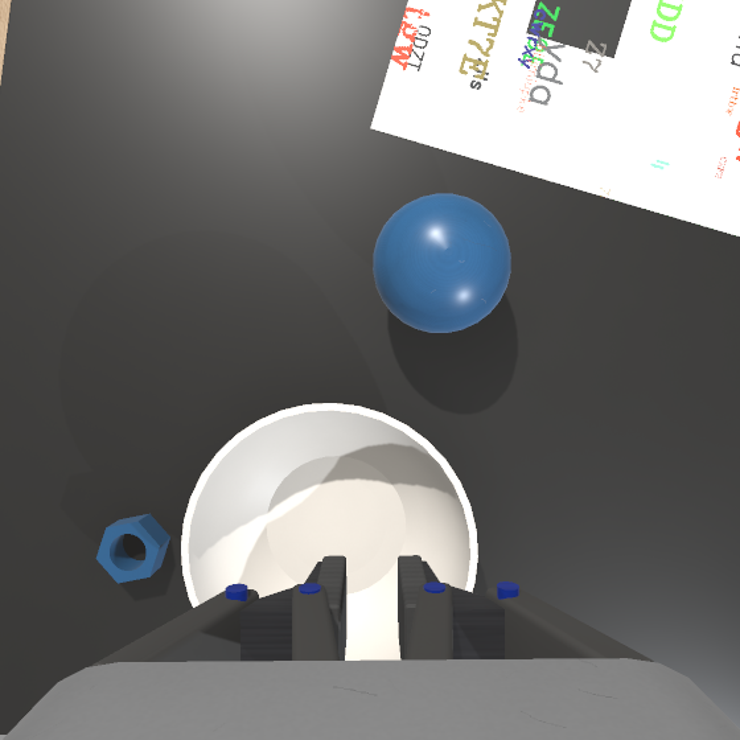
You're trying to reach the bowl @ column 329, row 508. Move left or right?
left
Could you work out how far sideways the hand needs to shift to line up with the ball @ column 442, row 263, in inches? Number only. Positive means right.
1.0
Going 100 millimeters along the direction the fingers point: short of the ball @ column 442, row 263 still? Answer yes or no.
No
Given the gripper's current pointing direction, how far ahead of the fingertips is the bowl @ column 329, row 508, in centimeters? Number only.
12.5
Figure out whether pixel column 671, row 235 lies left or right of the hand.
right
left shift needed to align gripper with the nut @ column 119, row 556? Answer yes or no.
Yes
